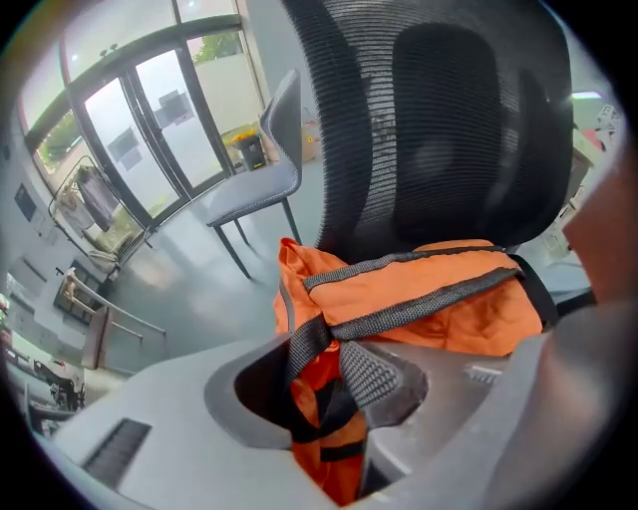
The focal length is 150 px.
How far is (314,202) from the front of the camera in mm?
1236

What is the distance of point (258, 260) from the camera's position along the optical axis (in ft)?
3.035

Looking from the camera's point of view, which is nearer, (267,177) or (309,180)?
(267,177)

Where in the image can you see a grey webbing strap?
[420,311]

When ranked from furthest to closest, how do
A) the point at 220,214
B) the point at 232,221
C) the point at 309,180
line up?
1. the point at 309,180
2. the point at 232,221
3. the point at 220,214

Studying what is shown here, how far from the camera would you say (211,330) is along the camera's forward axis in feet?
2.164

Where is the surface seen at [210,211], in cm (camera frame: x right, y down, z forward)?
(-44.9, -17.6, 53.5)

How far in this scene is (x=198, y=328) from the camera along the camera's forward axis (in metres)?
0.669

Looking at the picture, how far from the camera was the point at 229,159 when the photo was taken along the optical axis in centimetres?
204.2

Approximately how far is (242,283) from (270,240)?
0.352m

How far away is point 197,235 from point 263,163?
1.650 metres

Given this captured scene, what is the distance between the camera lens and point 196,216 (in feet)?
4.991

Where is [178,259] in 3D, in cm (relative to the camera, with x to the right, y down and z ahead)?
(-126.7, 4.9, 107.3)

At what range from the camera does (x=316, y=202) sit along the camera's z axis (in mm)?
1233

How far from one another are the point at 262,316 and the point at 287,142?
731 millimetres

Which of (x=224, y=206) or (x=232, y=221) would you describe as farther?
(x=232, y=221)

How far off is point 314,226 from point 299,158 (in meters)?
0.604

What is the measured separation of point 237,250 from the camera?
101.4 centimetres
